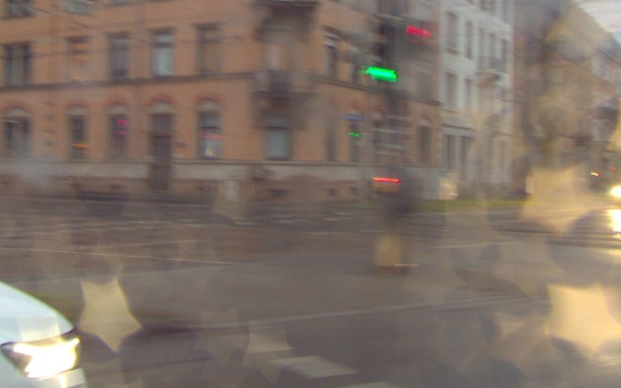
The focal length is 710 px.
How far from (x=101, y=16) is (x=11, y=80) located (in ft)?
19.8

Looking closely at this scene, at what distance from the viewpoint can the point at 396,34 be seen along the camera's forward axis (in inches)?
368

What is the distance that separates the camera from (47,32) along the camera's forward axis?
32506mm

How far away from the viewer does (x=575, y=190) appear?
1822 inches

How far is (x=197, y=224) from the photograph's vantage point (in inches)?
1189

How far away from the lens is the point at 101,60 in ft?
103

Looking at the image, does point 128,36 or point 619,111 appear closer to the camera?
point 128,36

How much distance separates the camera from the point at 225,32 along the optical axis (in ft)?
95.8

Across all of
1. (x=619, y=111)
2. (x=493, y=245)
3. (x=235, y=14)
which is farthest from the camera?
(x=619, y=111)

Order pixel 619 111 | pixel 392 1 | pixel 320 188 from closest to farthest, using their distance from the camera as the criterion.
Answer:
pixel 392 1 < pixel 320 188 < pixel 619 111

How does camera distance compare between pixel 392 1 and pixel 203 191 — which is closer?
pixel 392 1

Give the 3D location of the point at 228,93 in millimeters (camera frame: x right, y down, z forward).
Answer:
(-3451, -4037, 29550)

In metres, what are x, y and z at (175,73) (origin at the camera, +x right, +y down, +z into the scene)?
(-5.84, -5.02, 30.28)

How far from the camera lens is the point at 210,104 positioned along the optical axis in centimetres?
2987

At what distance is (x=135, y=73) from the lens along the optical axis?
31.0m

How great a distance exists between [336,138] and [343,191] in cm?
241

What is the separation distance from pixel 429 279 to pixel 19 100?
2944 centimetres

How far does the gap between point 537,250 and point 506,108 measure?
152ft

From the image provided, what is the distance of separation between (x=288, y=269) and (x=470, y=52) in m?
42.7

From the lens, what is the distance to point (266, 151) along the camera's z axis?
30000 millimetres

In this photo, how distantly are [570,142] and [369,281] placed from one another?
72.2 m

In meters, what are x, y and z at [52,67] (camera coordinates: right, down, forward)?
(-12.39, -5.90, 32.56)

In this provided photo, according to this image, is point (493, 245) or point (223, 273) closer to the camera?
point (223, 273)
